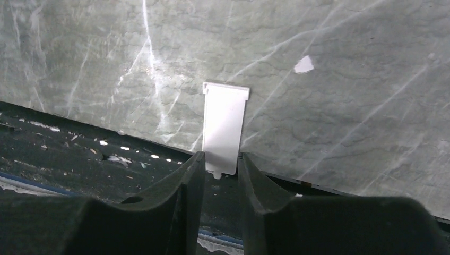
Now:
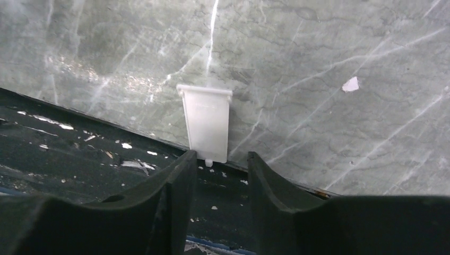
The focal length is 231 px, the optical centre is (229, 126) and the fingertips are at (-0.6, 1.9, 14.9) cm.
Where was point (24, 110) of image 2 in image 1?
[23, 118]
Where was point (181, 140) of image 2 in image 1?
[147, 135]
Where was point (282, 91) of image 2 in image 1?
[228, 80]
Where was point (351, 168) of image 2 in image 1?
[324, 156]
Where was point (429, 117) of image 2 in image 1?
[412, 93]
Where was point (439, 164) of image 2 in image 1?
[437, 148]
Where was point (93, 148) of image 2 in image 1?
[79, 146]
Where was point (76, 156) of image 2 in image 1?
[68, 153]
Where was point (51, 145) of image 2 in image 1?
[49, 145]
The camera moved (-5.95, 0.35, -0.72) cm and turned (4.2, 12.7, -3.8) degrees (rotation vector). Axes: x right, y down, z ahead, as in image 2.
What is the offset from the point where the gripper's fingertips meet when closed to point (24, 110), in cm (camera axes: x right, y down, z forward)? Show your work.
Same point in image 1: (23, 118)
Lens distortion: small
Corrected for the turn = (23, 118) rotated by (-4.2, -12.7, 3.8) degrees = (-92, 116)
Parallax in x = -92 - 24 = -116 px
Pixels from centre = -92 - 229 = -321 px
Depth = (focal length * move right - pixels from centre * move ahead) / parallax = (231 * (-5.95) - (-321) * (-0.72)) / (-116) = (-1374.45 - 231.12) / (-116) = -1605.57 / (-116) = 13.8 cm
Right of the camera: about -12.4 cm
Down from the camera: about -1.0 cm
Offset = (right, down, depth) - fingertips = (-12.4, -1.0, 13.8) - (-0.6, 1.9, 14.9) = (-11.8, -2.9, -1.1) cm
If I closed now, would that point be between the fingertips? no
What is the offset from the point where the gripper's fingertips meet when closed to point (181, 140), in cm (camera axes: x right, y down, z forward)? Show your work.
Same point in image 1: (147, 135)
Lens distortion: small
Corrected for the turn = (147, 135) rotated by (-4.2, -12.7, 3.8) degrees = (82, 146)
Parallax in x = 82 - 181 = -99 px
Pixels from centre = 82 - 229 = -147 px
Depth = (focal length * move right - pixels from centre * move ahead) / parallax = (231 * (-5.95) - (-147) * (-0.72)) / (-99) = (-1374.45 - 105.84) / (-99) = -1480.29 / (-99) = 15.0 cm
Right of the camera = (x - centre x) * depth / focal length = (181 - 229) * 15.0 / 231 = -3.1 cm
Down from the camera = (y - centre y) * depth / focal length = (140 - 126) * 15.0 / 231 = 0.9 cm
Offset = (right, down, depth) - fingertips = (-3.1, 0.9, 15.0) - (-0.6, 1.9, 14.9) = (-2.5, -1.0, 0.1) cm
If I closed now, would that point be between the fingertips? maybe
